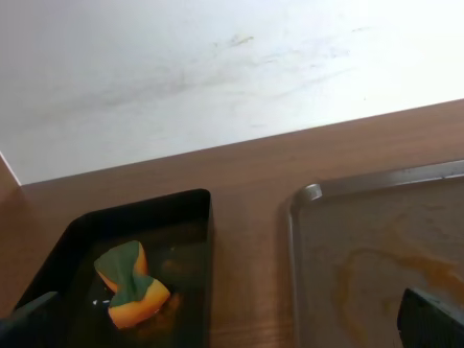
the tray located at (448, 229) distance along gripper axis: 20.0 centimetres
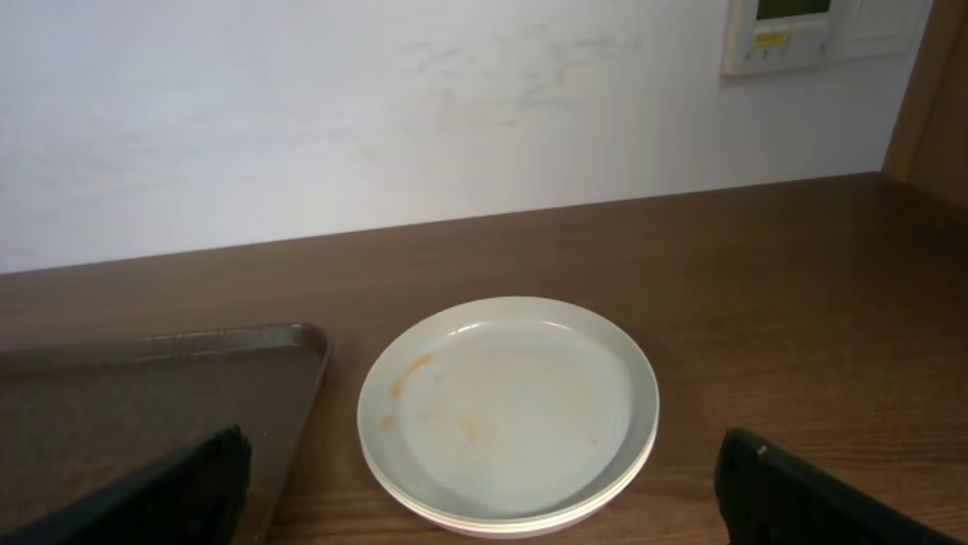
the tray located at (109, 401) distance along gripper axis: 22.6 centimetres
